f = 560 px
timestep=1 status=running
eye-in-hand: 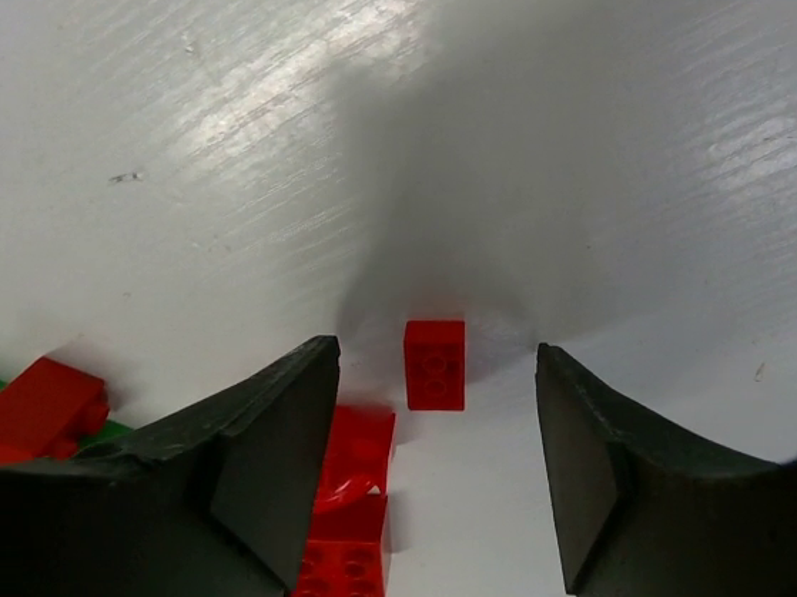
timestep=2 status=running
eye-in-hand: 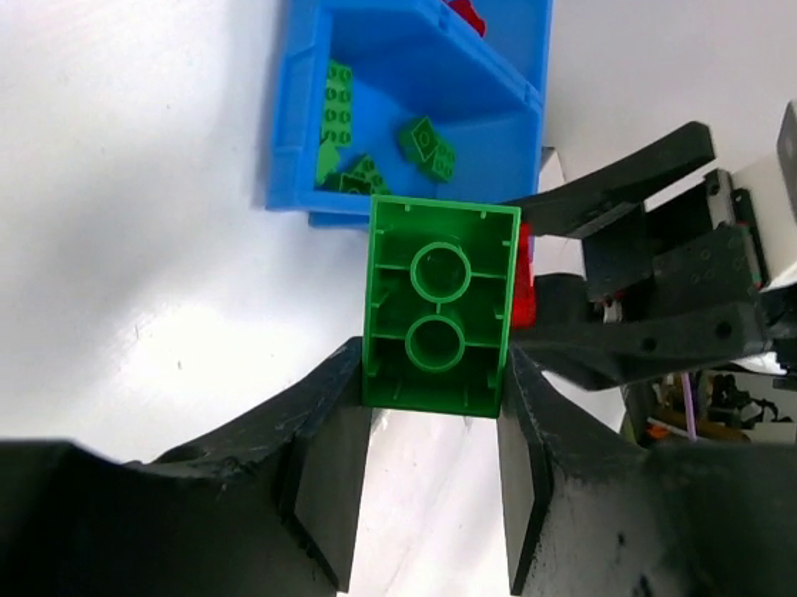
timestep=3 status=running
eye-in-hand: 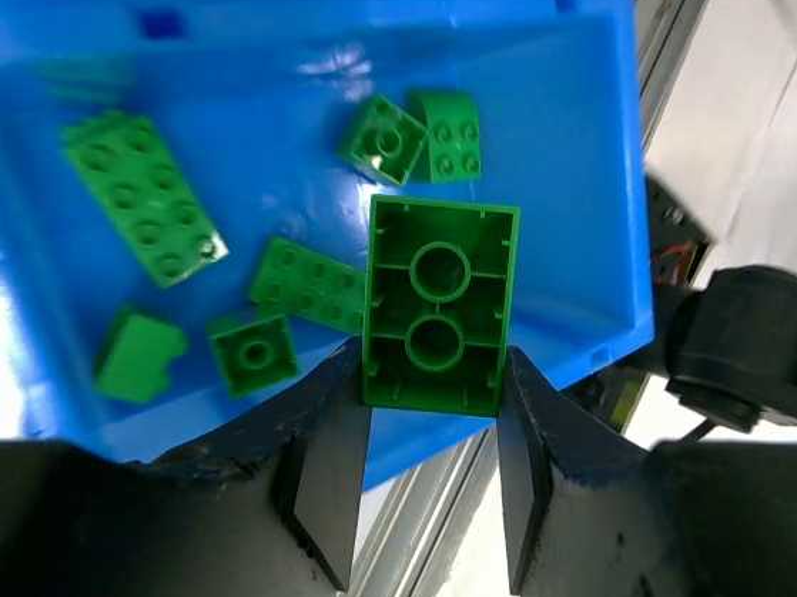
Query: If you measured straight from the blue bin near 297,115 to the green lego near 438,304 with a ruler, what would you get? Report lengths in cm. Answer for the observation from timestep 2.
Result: 29.6
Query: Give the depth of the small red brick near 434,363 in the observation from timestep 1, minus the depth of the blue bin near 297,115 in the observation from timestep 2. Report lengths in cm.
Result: -22.8
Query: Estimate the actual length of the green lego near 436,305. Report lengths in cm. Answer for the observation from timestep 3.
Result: 4.8
